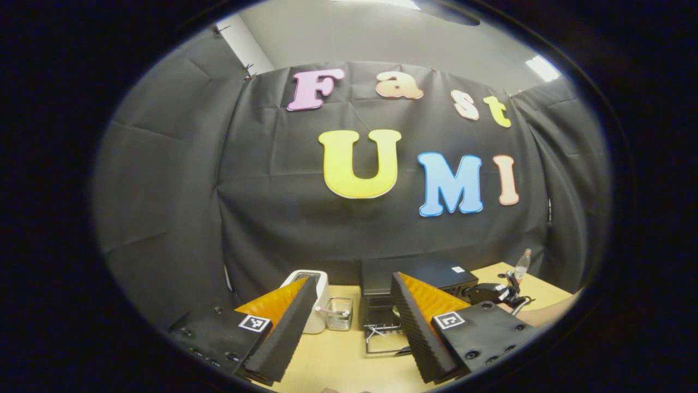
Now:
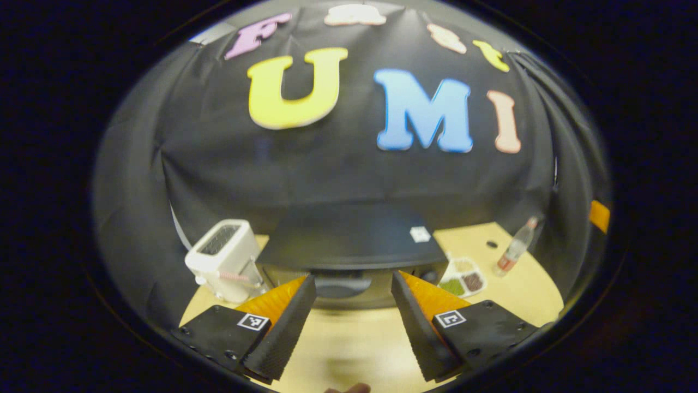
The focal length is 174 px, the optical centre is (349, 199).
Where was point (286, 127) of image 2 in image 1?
[357, 198]
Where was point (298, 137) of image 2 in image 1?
[364, 206]
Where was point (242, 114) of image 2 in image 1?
[316, 178]
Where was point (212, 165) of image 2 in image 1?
[277, 219]
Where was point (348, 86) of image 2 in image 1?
[401, 167]
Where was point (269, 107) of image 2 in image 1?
[343, 179]
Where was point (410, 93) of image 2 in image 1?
[442, 172]
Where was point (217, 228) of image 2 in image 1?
[296, 277]
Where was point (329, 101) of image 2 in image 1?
[390, 181]
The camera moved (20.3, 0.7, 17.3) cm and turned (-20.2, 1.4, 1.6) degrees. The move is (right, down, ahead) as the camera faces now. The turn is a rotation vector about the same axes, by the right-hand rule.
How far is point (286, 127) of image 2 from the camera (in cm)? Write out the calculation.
Same point in image 1: (357, 198)
Lens distortion: too large to triangulate
Depth: about 48.6 cm
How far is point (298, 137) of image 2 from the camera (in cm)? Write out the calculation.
Same point in image 1: (364, 206)
Lens distortion: too large to triangulate
Depth: about 50.5 cm
